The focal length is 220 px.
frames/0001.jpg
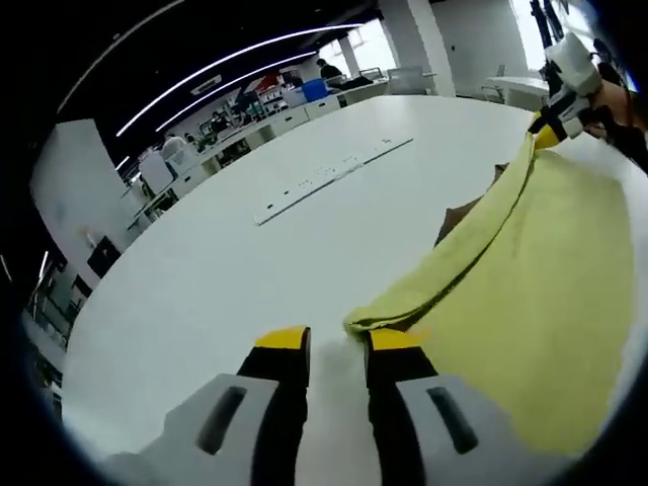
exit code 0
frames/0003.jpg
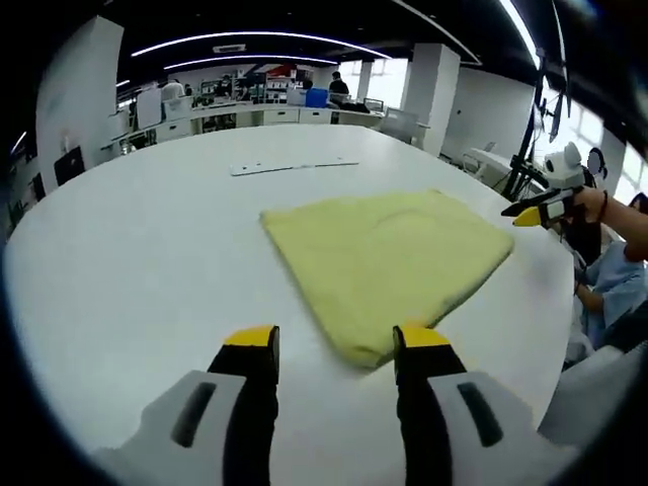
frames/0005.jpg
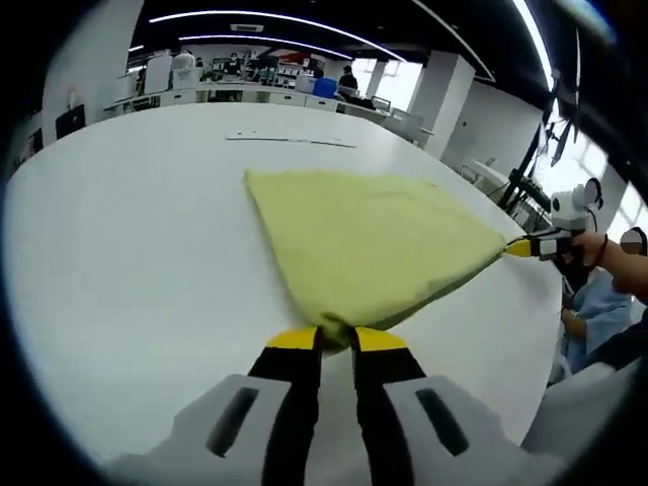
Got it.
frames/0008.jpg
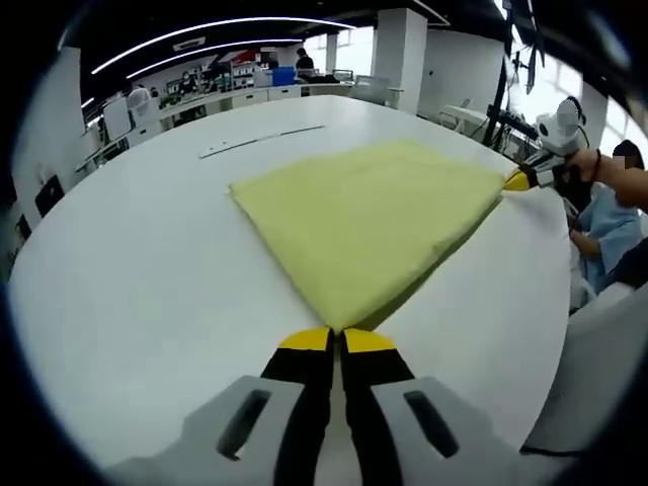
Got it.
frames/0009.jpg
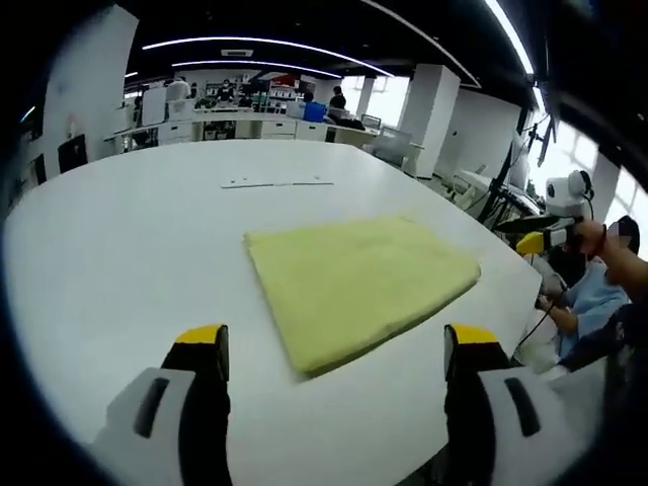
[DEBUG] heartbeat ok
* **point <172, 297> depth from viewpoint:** 0.192 metres
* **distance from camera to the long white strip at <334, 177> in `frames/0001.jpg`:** 0.312 metres
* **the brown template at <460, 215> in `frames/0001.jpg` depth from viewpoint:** 0.171 metres
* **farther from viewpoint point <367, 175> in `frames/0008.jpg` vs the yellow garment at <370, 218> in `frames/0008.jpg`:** point <367, 175> in `frames/0008.jpg`
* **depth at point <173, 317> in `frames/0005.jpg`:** 0.098 metres
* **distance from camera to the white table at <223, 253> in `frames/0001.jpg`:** 0.263 metres
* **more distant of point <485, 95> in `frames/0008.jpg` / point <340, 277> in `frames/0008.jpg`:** point <485, 95> in `frames/0008.jpg`
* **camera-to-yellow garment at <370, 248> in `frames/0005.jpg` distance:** 0.185 metres
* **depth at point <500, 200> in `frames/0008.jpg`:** 0.266 metres
